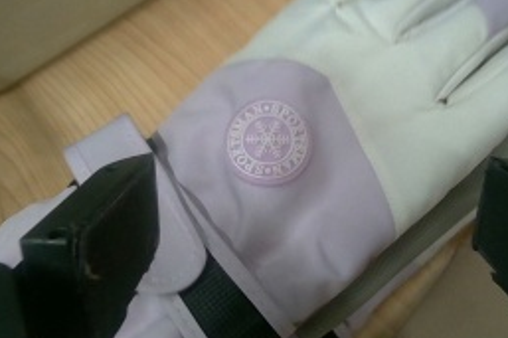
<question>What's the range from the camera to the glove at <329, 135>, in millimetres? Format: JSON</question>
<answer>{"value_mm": 143}</answer>
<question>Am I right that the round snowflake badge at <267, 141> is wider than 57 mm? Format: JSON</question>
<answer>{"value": false}</answer>
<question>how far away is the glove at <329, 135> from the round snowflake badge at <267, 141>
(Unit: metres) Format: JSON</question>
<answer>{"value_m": 0.021}</answer>
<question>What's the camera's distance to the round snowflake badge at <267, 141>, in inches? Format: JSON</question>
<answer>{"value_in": 5.5}</answer>
